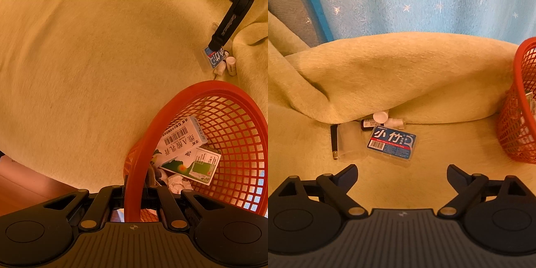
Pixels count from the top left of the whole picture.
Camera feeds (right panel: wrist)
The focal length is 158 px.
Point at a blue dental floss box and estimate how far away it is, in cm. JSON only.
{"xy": [391, 144], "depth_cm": 24.6}
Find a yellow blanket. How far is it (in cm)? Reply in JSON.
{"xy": [427, 83], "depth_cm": 20.6}
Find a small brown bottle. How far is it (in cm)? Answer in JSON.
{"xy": [367, 124], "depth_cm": 27.7}
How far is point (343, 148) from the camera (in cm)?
26.0
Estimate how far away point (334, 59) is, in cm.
17.8
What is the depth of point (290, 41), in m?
0.18
